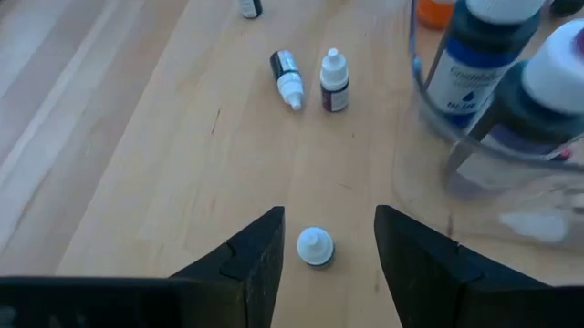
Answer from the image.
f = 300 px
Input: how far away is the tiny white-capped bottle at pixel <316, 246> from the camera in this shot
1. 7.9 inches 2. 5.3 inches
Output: 2.
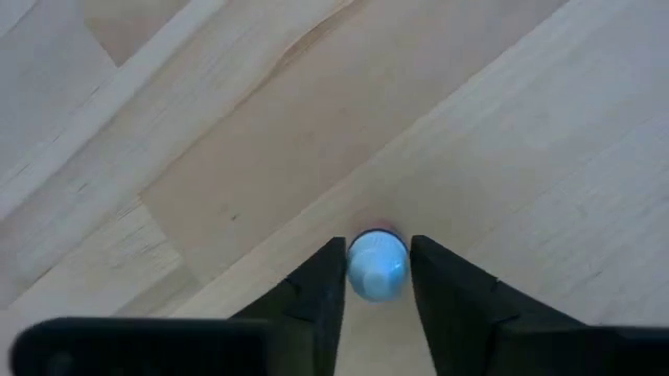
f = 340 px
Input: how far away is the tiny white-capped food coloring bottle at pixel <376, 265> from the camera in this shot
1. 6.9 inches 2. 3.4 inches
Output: 2.
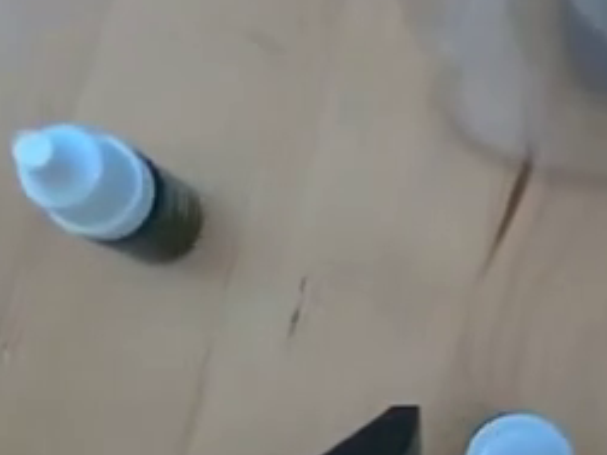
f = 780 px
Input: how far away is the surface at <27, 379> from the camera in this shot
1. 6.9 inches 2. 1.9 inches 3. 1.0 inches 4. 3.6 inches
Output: 1.
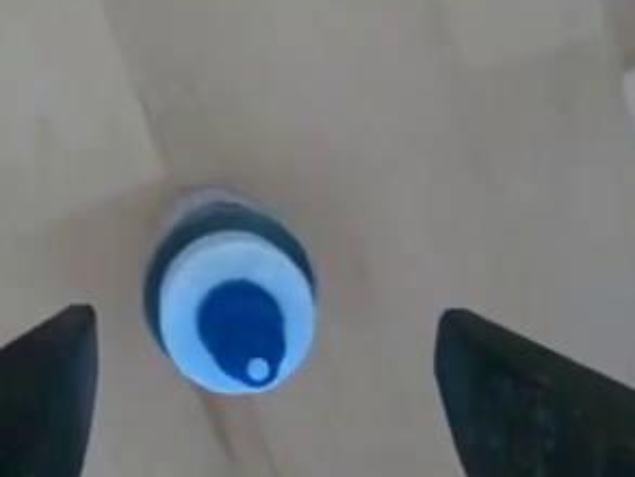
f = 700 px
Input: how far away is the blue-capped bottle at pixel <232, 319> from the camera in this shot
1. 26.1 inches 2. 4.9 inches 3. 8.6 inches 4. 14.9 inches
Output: 2.
